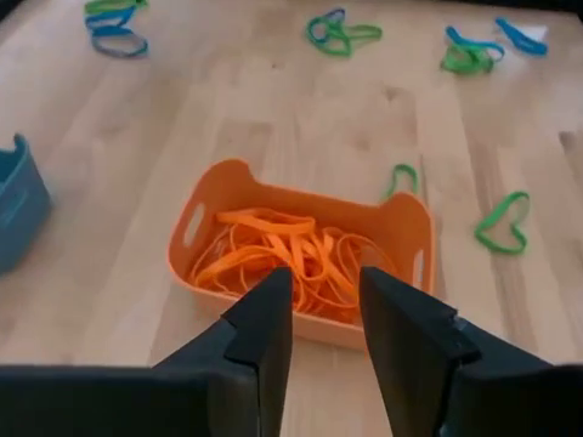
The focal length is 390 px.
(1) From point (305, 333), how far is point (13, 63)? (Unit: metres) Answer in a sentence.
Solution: The distance from point (305, 333) to point (13, 63) is 0.429 m.
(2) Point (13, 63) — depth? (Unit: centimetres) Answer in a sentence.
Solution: Point (13, 63) has a depth from the camera of 42.0 cm.
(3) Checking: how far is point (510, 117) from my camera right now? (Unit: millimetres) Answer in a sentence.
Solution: Seen from the camera, point (510, 117) lies at a depth of 399 mm.
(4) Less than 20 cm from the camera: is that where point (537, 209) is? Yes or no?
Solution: No
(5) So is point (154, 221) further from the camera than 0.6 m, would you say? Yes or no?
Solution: No
